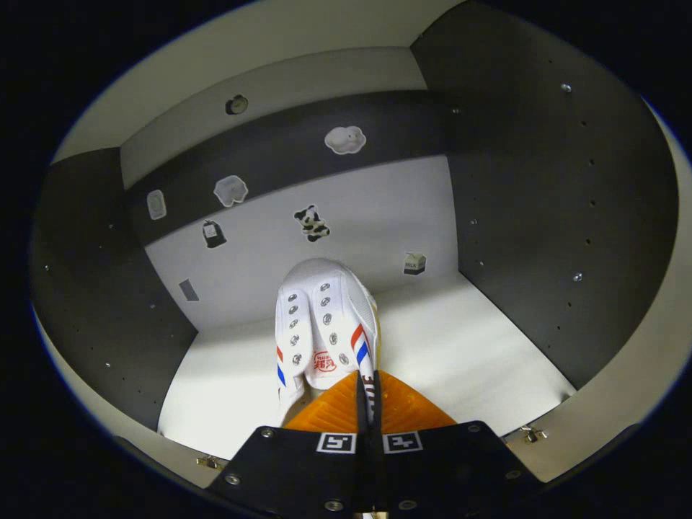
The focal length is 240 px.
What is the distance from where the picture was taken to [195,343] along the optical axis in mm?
341

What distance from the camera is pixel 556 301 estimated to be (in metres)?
0.142

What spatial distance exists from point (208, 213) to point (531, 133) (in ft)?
1.265

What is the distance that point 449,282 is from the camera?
345 mm

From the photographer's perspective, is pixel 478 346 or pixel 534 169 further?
pixel 478 346

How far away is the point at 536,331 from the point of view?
0.174 meters

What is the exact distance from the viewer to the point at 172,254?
0.974ft

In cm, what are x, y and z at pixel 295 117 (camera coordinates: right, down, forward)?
(-7.0, -20.9, 24.0)

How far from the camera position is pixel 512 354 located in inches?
7.16

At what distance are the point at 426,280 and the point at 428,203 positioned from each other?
0.477 ft

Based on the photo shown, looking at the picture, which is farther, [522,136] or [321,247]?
[321,247]

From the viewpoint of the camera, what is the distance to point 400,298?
34.2 cm

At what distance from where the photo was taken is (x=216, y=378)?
253 millimetres

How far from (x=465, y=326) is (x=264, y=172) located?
13.42 inches

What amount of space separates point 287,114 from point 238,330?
1.272 feet

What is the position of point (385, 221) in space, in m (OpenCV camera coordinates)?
(0.055, -0.061, 0.316)

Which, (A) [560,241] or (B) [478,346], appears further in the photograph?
(B) [478,346]

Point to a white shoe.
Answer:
(321, 318)
